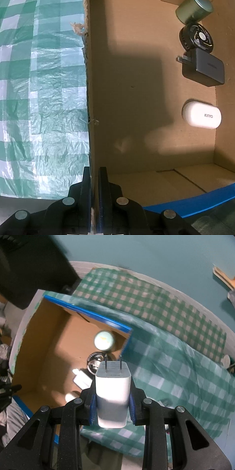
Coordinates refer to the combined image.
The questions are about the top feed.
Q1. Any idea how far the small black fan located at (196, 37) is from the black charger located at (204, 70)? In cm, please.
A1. 5.7 cm.

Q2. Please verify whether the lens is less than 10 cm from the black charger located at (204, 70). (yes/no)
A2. No.

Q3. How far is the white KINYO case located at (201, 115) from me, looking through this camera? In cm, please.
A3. 19.5 cm.

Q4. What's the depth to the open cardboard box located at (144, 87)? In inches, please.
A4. 8.1 in.

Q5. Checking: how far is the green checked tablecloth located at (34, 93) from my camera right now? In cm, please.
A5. 18.0 cm.

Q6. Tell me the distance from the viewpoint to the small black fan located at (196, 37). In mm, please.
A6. 191 mm.

